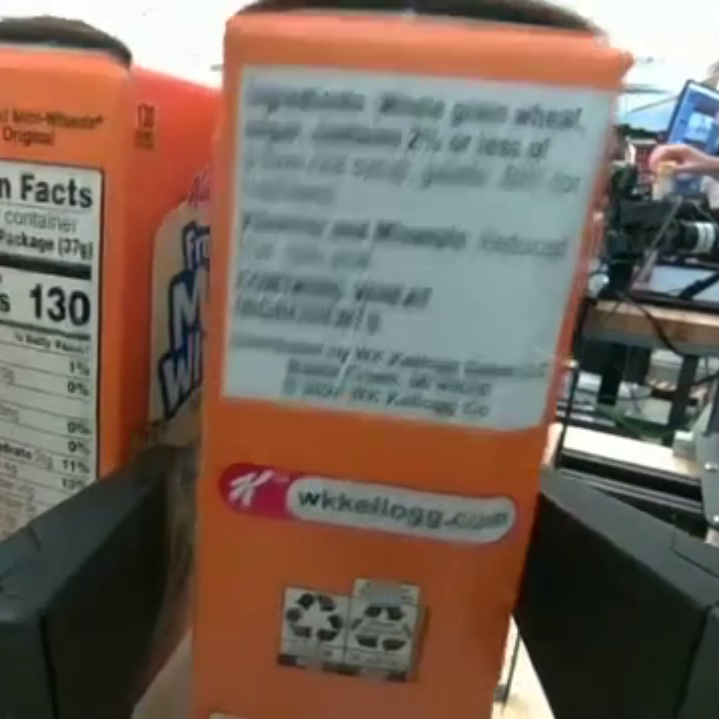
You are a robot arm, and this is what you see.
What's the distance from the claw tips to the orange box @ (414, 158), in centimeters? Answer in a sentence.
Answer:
The orange box @ (414, 158) is located 6 cm from the end effector's fingertips.
